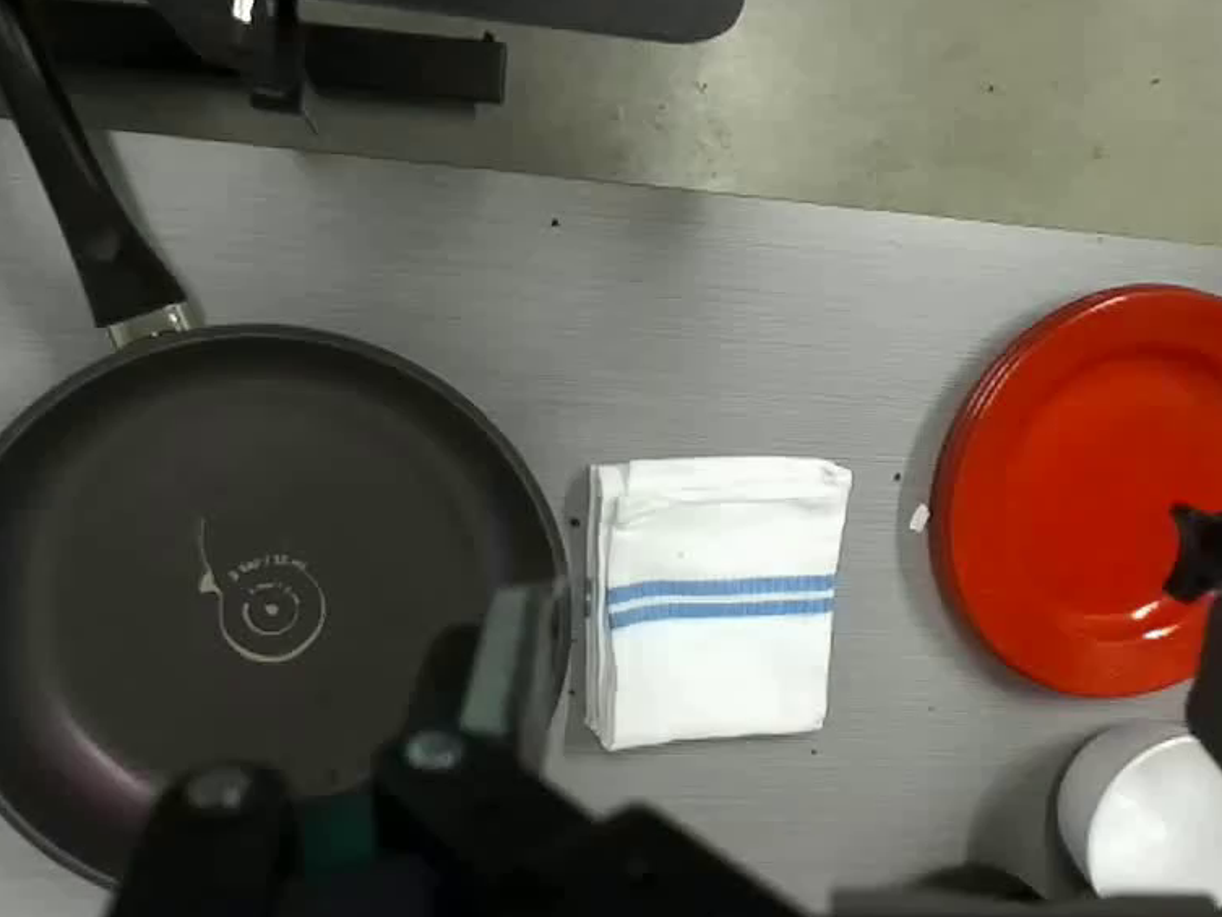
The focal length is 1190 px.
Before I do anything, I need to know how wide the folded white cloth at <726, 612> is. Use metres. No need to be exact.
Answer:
0.14 m
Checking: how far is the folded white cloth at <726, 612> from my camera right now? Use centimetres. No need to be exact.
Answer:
68 cm
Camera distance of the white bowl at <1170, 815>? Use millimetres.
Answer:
749 mm
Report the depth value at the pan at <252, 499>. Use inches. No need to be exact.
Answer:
25 in
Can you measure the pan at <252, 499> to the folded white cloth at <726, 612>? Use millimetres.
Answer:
268 mm
